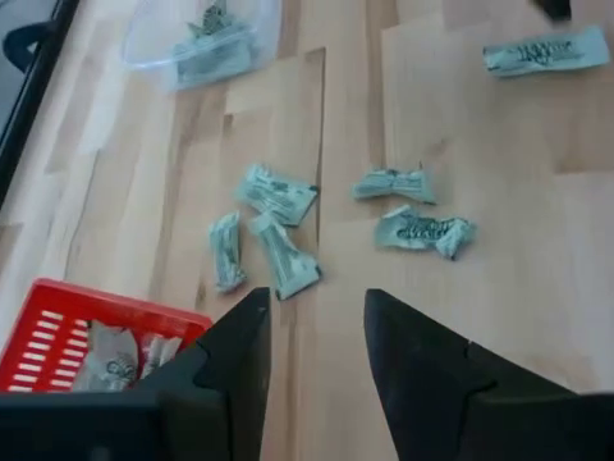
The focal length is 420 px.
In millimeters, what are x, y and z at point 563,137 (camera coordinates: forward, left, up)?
(232, -139, 50)

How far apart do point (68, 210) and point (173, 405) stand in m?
0.393

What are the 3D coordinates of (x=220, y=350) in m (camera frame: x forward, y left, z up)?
(0.070, 0.015, -0.020)

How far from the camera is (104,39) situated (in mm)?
472

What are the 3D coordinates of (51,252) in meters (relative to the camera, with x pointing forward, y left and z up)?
(0.355, 0.229, -0.020)

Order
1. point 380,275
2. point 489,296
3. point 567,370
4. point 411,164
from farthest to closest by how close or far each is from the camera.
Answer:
point 411,164, point 380,275, point 489,296, point 567,370

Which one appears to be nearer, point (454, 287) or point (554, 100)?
point (454, 287)

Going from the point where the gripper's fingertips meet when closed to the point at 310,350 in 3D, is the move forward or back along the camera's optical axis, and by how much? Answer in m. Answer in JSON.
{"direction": "forward", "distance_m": 0.126}

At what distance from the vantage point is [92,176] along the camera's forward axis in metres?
0.377

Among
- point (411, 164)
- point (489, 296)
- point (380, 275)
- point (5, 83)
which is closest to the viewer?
point (489, 296)

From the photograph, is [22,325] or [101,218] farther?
[101,218]

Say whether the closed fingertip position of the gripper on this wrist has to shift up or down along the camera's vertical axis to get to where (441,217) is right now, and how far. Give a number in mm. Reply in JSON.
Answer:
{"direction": "up", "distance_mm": 28}

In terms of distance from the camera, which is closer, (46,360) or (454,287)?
(454,287)

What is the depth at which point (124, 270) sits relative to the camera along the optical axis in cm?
31.3

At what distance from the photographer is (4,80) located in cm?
241.4

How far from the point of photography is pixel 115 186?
358 millimetres

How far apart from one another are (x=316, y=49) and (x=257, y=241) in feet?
0.543

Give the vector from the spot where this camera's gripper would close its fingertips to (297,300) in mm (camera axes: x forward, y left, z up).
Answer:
(141, 9, -22)

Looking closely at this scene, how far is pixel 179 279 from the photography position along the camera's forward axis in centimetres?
29.0

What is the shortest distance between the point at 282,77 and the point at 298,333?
0.672 feet

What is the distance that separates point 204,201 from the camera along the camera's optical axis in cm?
31.1

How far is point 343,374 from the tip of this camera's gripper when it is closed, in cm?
12.9

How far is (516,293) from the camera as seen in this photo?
209 mm

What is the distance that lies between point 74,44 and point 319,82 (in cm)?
36.7

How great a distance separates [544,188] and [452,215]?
0.047 m

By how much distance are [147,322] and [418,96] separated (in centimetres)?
22.5

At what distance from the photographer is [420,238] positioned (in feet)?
0.759
